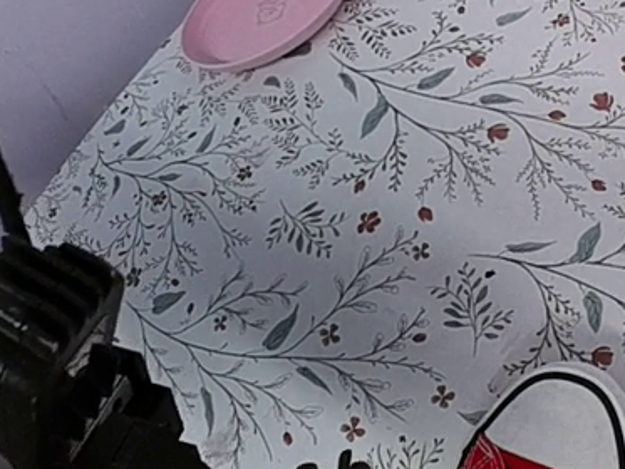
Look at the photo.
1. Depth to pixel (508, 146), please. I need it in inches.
Close to 13.8 in.
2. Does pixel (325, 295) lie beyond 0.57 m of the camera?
No
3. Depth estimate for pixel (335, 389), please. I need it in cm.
32.8 cm from the camera.
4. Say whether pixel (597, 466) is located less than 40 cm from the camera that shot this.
Yes
